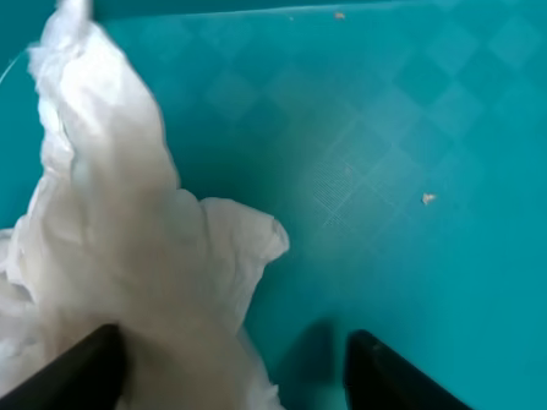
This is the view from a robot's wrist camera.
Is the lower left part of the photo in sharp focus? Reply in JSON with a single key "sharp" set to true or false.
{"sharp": false}
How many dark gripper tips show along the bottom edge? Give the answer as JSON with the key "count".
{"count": 2}
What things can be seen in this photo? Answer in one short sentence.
There is a crumpled white tissue-like item, a teal surface with a few small pale specks, and two dark gripper tips.
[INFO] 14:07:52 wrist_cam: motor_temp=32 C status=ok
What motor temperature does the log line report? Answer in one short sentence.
The log line reports a motor temperature of 32 C.
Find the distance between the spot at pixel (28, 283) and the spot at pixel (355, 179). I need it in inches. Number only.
4
